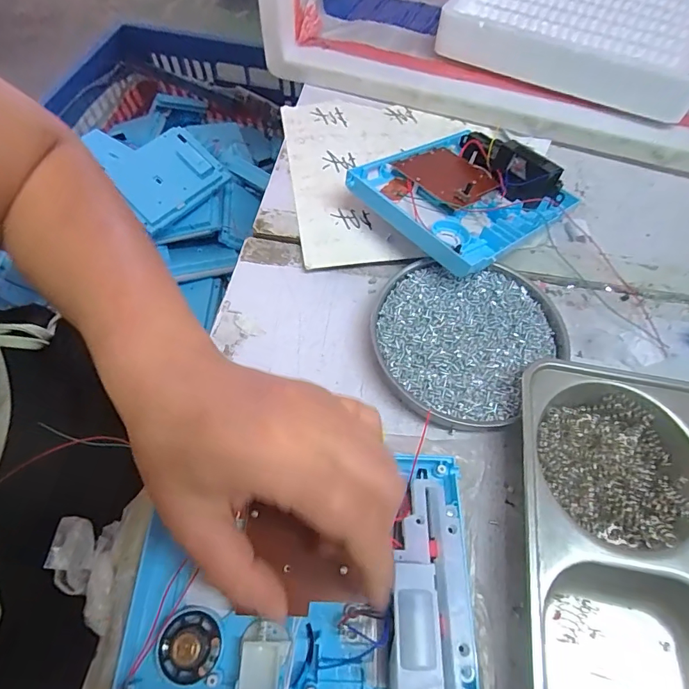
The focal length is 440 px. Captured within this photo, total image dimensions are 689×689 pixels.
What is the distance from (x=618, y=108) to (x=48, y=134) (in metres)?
0.482

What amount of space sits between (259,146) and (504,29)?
753 millimetres

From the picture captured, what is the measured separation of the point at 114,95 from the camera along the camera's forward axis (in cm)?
105.7

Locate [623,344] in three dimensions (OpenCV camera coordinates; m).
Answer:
(0.213, 0.000, 0.335)

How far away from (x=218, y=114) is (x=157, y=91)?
0.491ft

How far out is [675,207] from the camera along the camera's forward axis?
0.407m

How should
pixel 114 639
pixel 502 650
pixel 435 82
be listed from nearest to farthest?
pixel 114 639 < pixel 502 650 < pixel 435 82

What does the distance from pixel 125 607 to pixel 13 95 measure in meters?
0.297

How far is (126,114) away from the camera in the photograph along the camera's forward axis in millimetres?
1105

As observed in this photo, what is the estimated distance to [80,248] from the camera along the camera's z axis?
0.250 metres

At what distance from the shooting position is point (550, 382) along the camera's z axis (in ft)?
0.925

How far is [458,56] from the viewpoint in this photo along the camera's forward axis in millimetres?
459

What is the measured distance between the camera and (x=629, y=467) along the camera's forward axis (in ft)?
0.891

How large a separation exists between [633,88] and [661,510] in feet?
1.219

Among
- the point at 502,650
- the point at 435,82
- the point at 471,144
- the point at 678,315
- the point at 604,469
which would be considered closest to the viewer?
the point at 502,650

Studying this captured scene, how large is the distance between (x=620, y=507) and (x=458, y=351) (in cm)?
13.5

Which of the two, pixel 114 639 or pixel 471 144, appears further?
pixel 471 144

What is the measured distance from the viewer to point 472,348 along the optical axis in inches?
12.60

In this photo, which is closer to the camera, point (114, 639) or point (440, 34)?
point (114, 639)

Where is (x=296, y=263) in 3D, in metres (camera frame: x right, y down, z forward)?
(-0.040, -0.068, 0.368)

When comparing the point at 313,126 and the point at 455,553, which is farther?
the point at 313,126

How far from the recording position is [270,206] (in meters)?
0.388

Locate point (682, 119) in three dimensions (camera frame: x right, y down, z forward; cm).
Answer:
(32.0, -21.3, 41.5)
